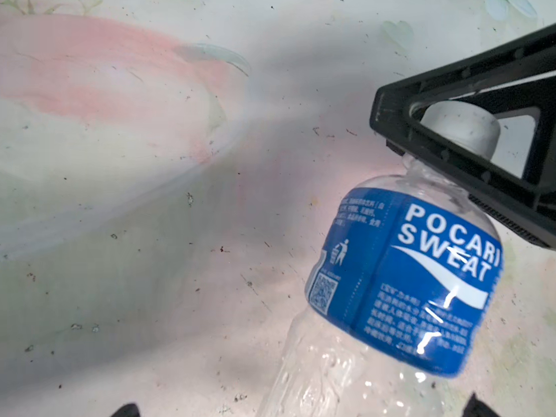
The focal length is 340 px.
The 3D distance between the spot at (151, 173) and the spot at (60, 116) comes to 2.4 inches.
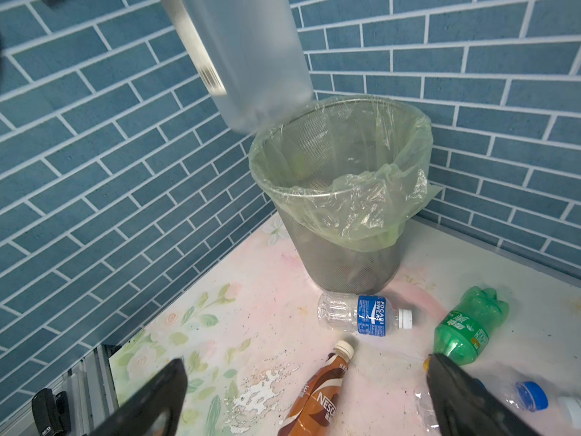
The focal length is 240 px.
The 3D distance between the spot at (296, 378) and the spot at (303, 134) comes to 17.1 inches.
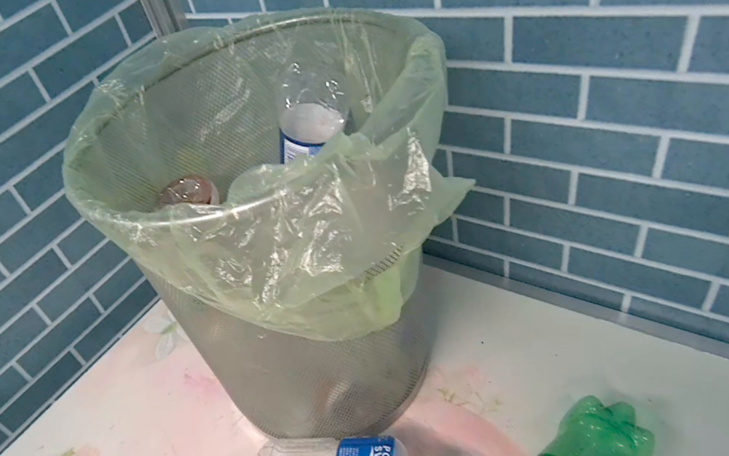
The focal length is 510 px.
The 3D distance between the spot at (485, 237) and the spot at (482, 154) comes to 4.0 inches.
